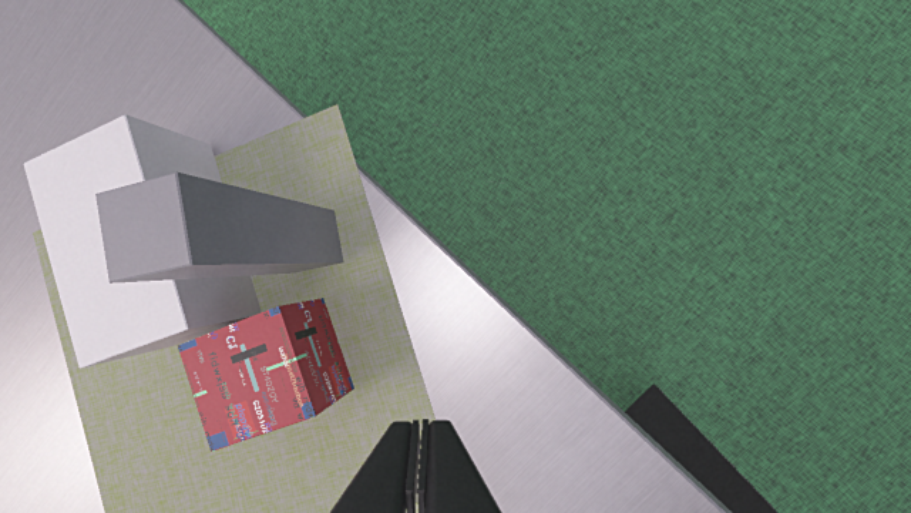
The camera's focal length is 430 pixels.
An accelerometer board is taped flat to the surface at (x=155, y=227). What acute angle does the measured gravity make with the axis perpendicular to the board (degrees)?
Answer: ~0°
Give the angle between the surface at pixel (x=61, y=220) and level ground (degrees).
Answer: ~0°
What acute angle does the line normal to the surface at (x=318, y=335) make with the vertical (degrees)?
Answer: ~90°
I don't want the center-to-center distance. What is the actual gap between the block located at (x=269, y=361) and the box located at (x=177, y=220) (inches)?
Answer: ~1.0 inches
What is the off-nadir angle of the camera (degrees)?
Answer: ~11°
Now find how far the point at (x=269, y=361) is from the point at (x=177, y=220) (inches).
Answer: ~5.1 inches
